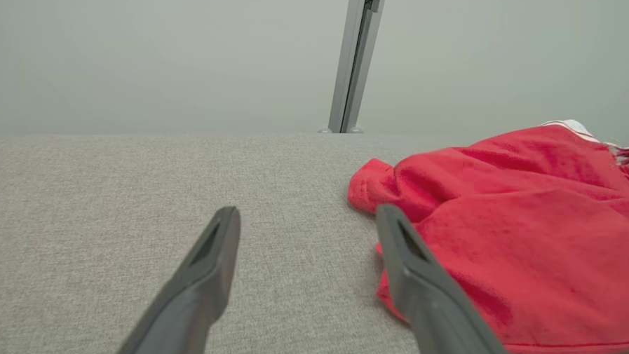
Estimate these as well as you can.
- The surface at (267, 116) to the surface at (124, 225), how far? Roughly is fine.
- The 3D distance between the surface at (267, 116) and the surface at (124, 225) comes to 477 mm.
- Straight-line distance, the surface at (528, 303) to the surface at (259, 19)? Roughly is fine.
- The surface at (528, 303) and the surface at (259, 19) are 552 mm apart.
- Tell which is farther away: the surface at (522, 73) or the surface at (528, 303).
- Between the surface at (522, 73) and the surface at (528, 303), the one lying at greater depth is the surface at (522, 73).
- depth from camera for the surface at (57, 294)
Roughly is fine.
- Along the camera's viewing axis, the surface at (57, 294) is 178 mm out.
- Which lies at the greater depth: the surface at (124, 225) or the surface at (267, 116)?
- Out of the surface at (124, 225) and the surface at (267, 116), the one further from the camera is the surface at (267, 116).
